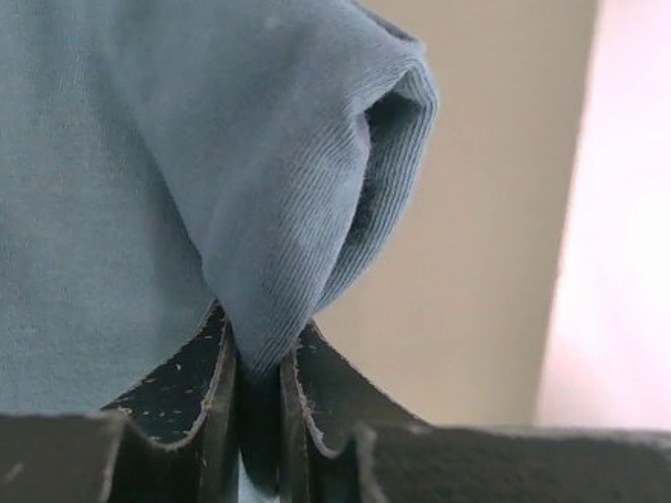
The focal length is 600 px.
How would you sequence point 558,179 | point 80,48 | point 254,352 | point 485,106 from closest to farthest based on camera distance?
point 254,352
point 80,48
point 485,106
point 558,179

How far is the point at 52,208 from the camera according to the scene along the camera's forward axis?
5.68 inches

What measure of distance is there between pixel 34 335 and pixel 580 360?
0.299 m

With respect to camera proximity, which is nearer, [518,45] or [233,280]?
[233,280]

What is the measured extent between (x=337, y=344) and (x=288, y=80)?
0.144 metres

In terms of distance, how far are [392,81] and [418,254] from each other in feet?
0.492

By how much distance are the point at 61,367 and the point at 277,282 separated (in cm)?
8.3

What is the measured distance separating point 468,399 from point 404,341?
58 mm

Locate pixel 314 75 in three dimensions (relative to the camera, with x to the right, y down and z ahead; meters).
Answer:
(-0.004, -0.031, 0.104)

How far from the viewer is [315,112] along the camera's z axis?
4.00 inches

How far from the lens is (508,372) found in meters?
0.304

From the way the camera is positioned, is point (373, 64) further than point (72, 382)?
No

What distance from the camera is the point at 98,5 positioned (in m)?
0.137

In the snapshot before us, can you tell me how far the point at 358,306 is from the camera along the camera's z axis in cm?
23.6

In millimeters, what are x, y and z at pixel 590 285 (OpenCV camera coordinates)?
(137, 18, 339)

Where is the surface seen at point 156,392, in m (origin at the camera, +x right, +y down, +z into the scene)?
(-0.025, 0.020, 0.083)

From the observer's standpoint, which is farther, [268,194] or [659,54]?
[659,54]

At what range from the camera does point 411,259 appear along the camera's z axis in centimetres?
24.7

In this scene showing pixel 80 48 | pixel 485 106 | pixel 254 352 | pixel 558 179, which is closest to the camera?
pixel 254 352

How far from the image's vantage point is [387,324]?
248mm

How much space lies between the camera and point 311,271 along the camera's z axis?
4.05 inches

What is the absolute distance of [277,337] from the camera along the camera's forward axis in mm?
106

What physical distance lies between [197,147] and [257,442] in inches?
2.48
